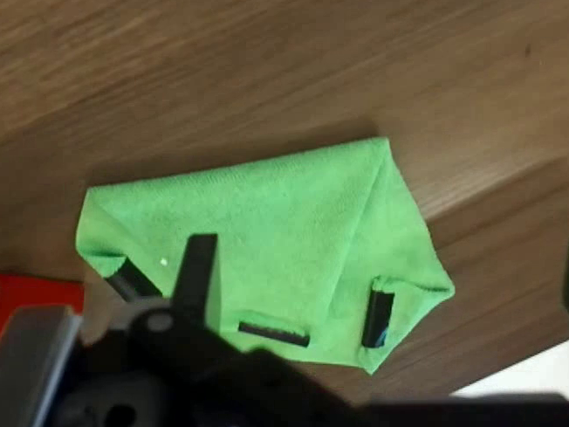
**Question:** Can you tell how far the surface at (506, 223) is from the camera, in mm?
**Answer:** 435 mm

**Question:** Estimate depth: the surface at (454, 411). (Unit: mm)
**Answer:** 95 mm

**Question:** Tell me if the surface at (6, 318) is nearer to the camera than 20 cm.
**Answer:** nope

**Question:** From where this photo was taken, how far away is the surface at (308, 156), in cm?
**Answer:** 37.7 cm

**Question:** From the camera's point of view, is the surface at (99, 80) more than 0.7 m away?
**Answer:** nope

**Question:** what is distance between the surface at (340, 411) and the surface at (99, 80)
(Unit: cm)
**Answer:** 29.0 cm

